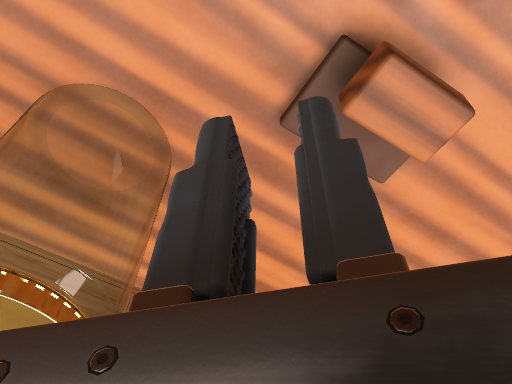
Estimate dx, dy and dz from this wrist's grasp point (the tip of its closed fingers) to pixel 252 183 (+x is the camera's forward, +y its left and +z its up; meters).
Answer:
(0.339, 0.009, -0.007)

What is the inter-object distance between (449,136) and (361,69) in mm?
91

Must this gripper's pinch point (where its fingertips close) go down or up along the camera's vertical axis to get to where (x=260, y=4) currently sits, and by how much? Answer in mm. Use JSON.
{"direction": "up", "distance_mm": 141}

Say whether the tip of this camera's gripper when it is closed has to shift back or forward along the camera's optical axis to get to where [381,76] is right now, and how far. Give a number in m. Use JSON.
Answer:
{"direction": "forward", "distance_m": 0.187}

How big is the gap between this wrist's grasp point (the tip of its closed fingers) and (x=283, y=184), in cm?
34.0

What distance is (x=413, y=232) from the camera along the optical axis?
1.731ft

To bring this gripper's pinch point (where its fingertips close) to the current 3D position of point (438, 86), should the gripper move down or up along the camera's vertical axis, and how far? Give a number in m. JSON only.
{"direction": "up", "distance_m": 0.064}

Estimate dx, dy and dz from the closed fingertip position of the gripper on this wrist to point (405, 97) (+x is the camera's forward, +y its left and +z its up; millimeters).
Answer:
(197, -110, 57)

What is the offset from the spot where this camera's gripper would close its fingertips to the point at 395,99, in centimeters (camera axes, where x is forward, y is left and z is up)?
(19.8, -10.3, 5.6)

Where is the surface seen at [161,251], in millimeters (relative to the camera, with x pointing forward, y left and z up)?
(98, 20, -13)

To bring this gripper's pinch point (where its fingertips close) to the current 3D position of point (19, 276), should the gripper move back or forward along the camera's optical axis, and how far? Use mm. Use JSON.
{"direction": "forward", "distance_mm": 107}

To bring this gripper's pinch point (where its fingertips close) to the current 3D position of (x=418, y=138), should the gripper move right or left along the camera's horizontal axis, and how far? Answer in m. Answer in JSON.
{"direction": "right", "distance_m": 0.128}

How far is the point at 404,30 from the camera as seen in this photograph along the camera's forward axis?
0.39 metres

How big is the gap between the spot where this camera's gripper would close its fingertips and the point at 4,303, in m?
0.19

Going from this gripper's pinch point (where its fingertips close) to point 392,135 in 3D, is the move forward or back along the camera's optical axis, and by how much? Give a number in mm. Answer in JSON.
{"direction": "forward", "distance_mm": 217}

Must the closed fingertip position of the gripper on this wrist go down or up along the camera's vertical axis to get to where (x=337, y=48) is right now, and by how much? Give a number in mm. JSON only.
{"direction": "up", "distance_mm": 106}

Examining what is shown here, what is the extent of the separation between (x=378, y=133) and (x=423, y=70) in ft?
0.19

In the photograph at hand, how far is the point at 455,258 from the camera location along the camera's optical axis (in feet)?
1.81

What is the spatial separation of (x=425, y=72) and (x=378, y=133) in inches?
2.28

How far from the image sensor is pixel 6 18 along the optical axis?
1.286 feet
